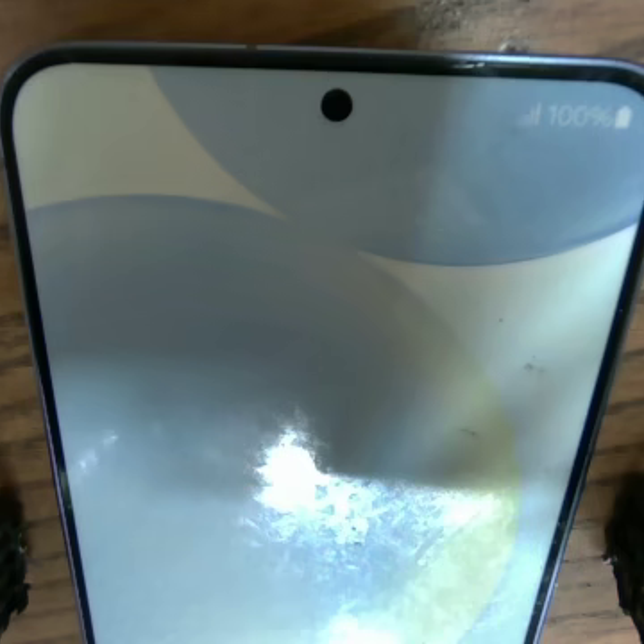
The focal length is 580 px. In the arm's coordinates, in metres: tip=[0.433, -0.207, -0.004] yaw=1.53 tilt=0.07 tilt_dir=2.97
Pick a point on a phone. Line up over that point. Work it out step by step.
Phone: pixel (333, 229)
Going straight down, the gripper lands at: (296, 529)
Error right in the image ≈ 0.004 m
Error up in the image ≈ 0.051 m
Image right, in the arm's axes = (cos(yaw), sin(yaw)) = (cos(1.53), sin(1.53)) = (0.041, 0.999)
Image up, in the arm's axes = (-sin(yaw), cos(yaw)) = (-0.999, 0.041)
Move = error right * image right + error up * image up = 0.004 * (0.041, 0.999) + 0.051 * (-0.999, 0.041) = (-0.051, 0.006) m
Target = tip + move = (0.433, -0.207) + (-0.051, 0.006) = (0.382, -0.201) m
Length of the move = sqrt((-0.051)^2 + 0.006^2) = 0.051 m
Lined up before moving (within 0.02 m)? 0.051 >= 0.02, so no
